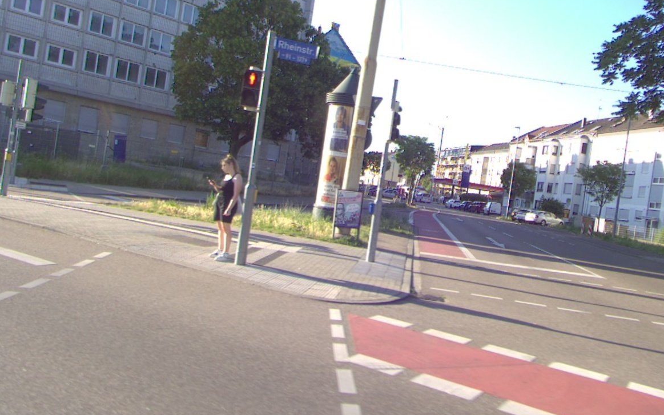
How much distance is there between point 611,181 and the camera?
42608 millimetres

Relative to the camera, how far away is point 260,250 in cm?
1058

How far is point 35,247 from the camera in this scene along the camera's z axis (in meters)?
8.68

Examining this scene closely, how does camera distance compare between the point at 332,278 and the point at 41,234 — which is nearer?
the point at 332,278

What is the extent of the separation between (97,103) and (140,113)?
3.03 metres

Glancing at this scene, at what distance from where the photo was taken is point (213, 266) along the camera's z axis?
857 cm

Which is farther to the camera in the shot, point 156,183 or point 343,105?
point 156,183

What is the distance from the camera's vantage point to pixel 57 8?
4002 centimetres

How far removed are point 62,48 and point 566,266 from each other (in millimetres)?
37378

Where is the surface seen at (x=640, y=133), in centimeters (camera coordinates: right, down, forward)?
(3693, -847, 6350)

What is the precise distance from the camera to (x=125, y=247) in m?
9.42

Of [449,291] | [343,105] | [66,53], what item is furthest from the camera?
[66,53]

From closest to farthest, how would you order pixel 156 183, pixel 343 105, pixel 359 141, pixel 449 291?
pixel 449 291 → pixel 359 141 → pixel 343 105 → pixel 156 183

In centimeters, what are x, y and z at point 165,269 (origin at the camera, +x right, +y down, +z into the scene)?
(-226, 82, 809)

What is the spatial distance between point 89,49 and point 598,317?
41.2 m

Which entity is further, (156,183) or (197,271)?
(156,183)

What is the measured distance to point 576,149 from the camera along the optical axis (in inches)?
2954

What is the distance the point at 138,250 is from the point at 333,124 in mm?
11372

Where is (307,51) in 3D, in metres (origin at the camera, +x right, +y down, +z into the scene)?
(-0.36, -2.34, 8.84)

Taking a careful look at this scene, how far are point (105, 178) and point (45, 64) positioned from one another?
58.0 feet

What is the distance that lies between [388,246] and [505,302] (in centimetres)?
630

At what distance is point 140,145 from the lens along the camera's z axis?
44.4 m

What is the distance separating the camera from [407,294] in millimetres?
8003
